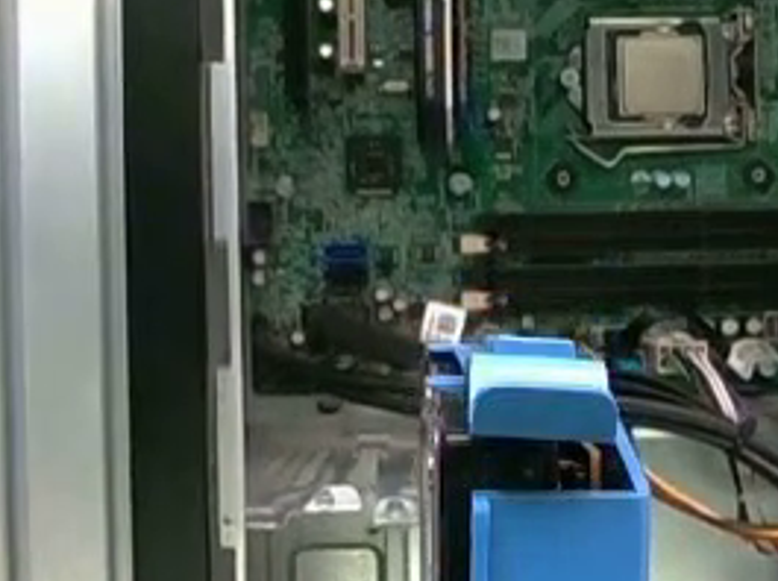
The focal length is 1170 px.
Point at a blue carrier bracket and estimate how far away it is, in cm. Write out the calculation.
Pixel: (559, 556)
Edges: (471, 531), (650, 528)
Apparent size = sqrt((650 - 471)^2 + (531 - 528)^2) = 179 px
Actual size: about 2.0 cm
Depth = focal length * actual size / apparent size = 1170 * 2.0 / 179 = 13.1 cm
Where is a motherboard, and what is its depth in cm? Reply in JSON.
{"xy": [565, 92], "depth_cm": 43.8}
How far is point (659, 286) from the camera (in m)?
0.433
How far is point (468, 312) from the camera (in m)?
0.430
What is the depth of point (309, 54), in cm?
43.3
